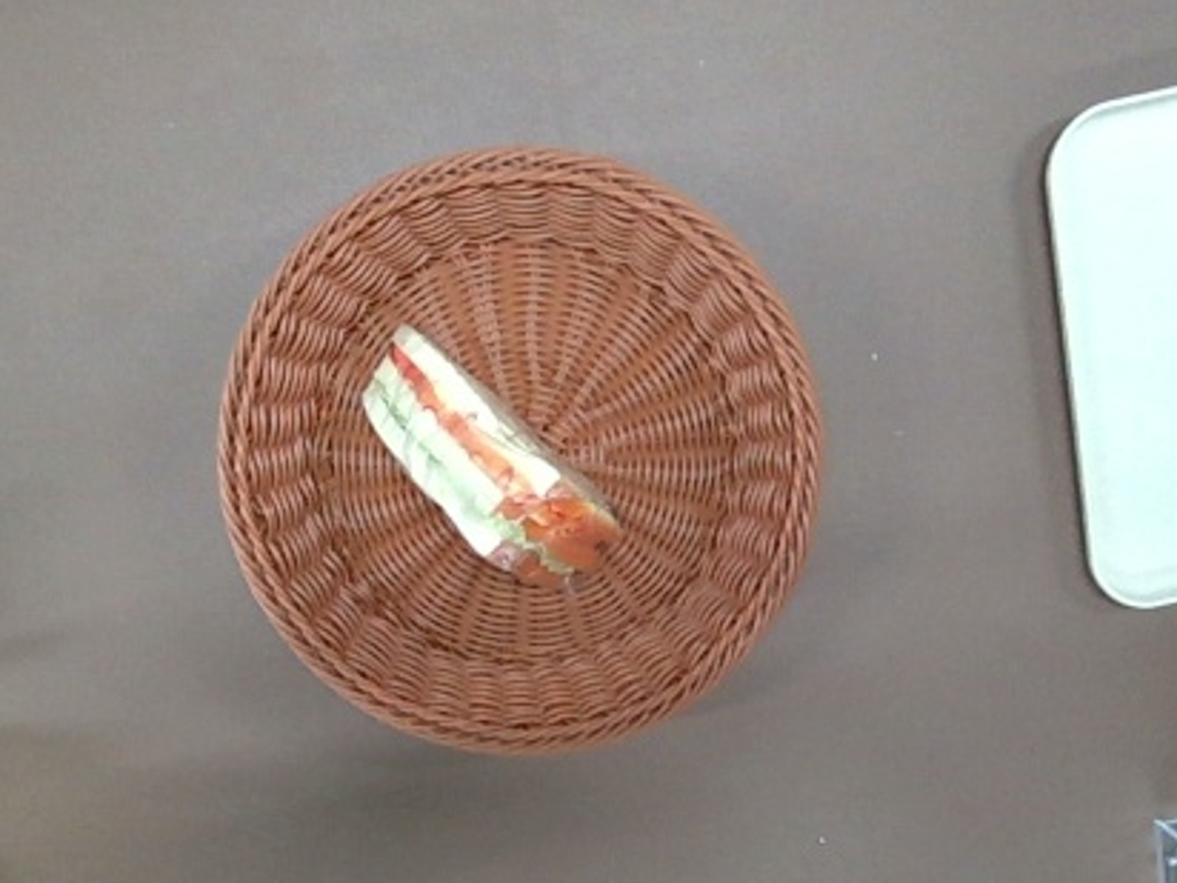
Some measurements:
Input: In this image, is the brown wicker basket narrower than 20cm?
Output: No
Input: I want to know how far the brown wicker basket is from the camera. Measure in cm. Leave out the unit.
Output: 56.2
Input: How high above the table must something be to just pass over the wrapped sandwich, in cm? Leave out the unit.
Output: 13.1
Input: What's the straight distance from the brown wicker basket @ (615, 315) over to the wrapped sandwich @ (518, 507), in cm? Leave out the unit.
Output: 14.8
